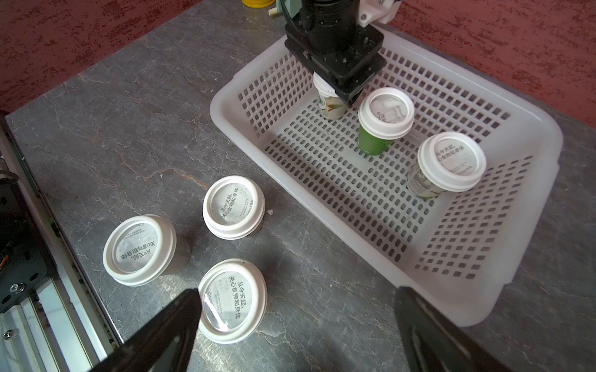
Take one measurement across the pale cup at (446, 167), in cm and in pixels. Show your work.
Actual span ≈ 6.7 cm
Opposite edges: (440, 133), (450, 191)
Span in pixels = √((450 - 440)² + (191 - 133)²) = 59 px
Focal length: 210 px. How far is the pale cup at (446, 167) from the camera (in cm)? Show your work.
Depth = focal length × actual span / span in pixels = 210 × 6.7 / 59 = 23.8 cm
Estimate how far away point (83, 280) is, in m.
0.291
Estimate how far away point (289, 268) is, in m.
0.285
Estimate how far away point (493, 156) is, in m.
0.282
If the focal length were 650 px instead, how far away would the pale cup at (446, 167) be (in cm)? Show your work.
Depth = focal length × actual span / span in pixels = 650 × 6.7 / 59 = 73.8 cm
